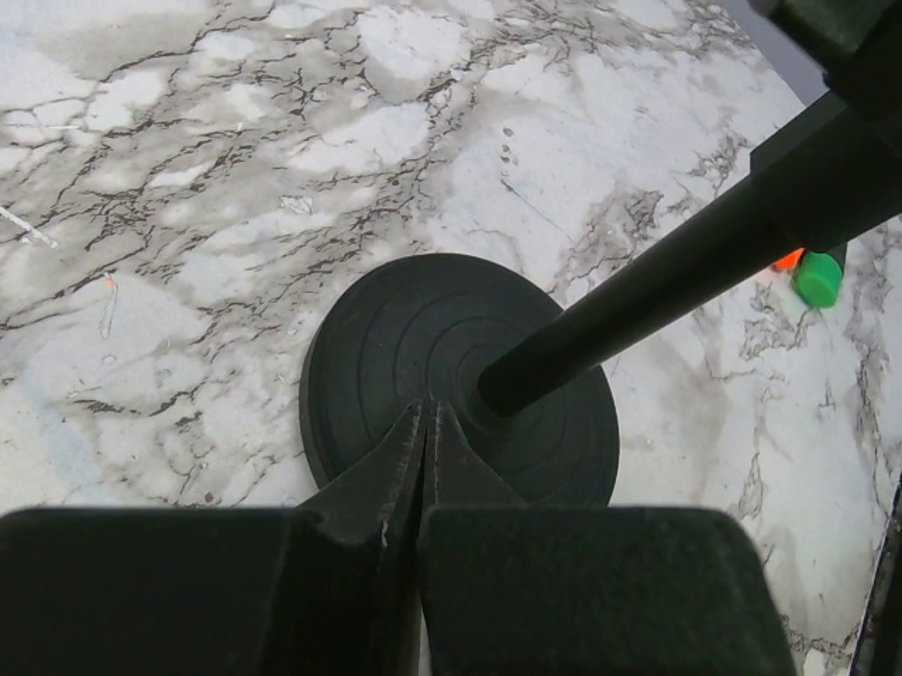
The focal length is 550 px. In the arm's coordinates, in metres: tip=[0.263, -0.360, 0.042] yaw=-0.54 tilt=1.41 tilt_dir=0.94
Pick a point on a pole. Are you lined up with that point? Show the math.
Pole: at (634, 303)
Where the gripper would land if it went straight down: (391, 446)
Error right in the picture ≈ 0.020 m
Error up in the picture ≈ 0.007 m
Picture right, in the arm's axes = (cos(yaw), sin(yaw)) = (cos(-0.54), sin(-0.54)) = (0.858, -0.514)
Picture up, in the arm's axes = (-sin(yaw), cos(yaw)) = (0.514, 0.858)
Move = error right × picture right + error up × picture up = 0.020 × (0.858, -0.514) + 0.007 × (0.514, 0.858) = (0.021, -0.004) m
Goal = tip + move = (0.263, -0.360) + (0.021, -0.004) = (0.284, -0.364) m
Length of the move = √(0.021² + (-0.004)²) = 0.021 m
Lined up (within 0.02 m)? 0.021 ≥ 0.02, so no
